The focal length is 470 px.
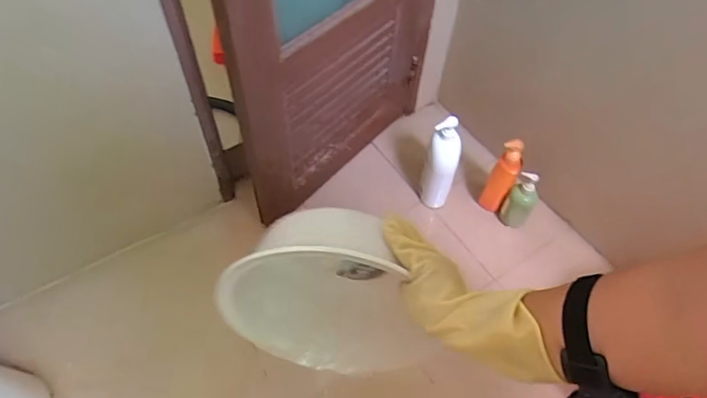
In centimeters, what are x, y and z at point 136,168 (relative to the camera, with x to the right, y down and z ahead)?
(-53.1, -7.5, 115.9)

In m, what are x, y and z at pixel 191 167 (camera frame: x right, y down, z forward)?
(-0.412, -0.081, 1.202)

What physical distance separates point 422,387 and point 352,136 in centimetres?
69.2

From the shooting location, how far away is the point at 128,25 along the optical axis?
87.2 cm

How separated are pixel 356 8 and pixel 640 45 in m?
0.669

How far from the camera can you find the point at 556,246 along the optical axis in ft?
4.189

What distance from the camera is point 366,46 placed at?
117.3 centimetres

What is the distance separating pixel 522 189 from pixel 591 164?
0.221 m

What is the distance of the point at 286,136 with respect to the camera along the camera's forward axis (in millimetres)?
1123

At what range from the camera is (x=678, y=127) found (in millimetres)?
1157

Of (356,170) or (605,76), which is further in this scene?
(356,170)

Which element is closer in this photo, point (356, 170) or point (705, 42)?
point (705, 42)

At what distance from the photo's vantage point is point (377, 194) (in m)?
1.349

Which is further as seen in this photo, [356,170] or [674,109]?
[356,170]

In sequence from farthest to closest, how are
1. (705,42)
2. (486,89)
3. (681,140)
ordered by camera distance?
1. (486,89)
2. (681,140)
3. (705,42)

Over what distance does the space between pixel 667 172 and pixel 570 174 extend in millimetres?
239

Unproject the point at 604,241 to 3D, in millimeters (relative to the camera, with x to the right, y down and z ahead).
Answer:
(726, 123, 1331)

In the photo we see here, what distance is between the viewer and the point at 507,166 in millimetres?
1228

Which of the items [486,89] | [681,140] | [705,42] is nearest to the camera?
[705,42]

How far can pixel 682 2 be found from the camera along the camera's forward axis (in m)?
0.979

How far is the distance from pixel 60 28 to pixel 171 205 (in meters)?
0.511

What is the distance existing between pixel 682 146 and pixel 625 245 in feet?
1.003

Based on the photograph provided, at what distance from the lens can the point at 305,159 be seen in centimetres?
125.2
